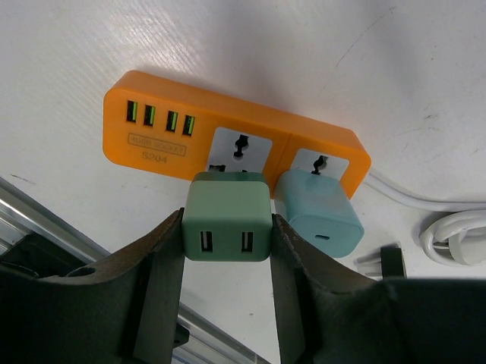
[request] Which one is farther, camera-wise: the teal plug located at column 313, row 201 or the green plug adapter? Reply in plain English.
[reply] Of the teal plug located at column 313, row 201 and the green plug adapter, the one sitting further away is the teal plug.
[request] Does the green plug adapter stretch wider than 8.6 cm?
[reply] no
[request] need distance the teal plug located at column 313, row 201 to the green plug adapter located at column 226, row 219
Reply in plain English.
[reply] A straight line from the teal plug located at column 313, row 201 to the green plug adapter located at column 226, row 219 would be 5.4 cm long.
